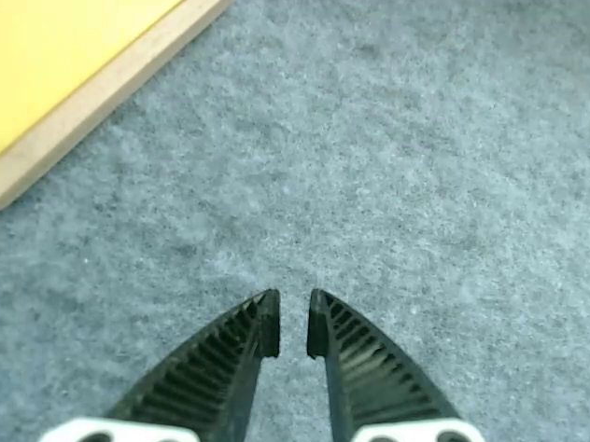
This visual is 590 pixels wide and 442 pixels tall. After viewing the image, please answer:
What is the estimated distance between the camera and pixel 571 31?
0.742ft

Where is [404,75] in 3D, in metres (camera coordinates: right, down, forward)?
(0.050, -0.067, 0.192)

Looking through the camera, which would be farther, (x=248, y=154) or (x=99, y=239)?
(x=248, y=154)

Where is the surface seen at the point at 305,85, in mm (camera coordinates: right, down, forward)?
(5, -57, 178)

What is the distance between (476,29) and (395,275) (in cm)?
13.7

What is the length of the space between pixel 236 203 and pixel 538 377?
13.6 centimetres

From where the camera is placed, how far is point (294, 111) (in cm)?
17.3

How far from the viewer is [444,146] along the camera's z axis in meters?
0.186

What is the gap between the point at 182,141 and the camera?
6.25 inches

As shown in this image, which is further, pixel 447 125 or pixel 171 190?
pixel 447 125

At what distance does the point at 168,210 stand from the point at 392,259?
86 millimetres

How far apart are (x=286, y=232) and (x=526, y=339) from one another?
0.105 meters

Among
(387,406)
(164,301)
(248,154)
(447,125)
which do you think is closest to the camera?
(387,406)

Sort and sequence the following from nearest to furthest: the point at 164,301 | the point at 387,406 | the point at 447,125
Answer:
the point at 387,406 < the point at 164,301 < the point at 447,125

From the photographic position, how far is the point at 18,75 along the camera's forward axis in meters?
0.143

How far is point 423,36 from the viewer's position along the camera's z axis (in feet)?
0.658

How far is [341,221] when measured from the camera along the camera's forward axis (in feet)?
0.539

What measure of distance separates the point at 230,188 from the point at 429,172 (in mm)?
86

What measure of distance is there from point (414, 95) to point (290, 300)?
10.9 cm

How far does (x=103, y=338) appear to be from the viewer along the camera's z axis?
0.135 metres

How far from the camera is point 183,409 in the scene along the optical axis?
0.261ft

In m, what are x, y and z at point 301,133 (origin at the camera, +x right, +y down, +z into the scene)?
(0.002, -0.035, 0.171)
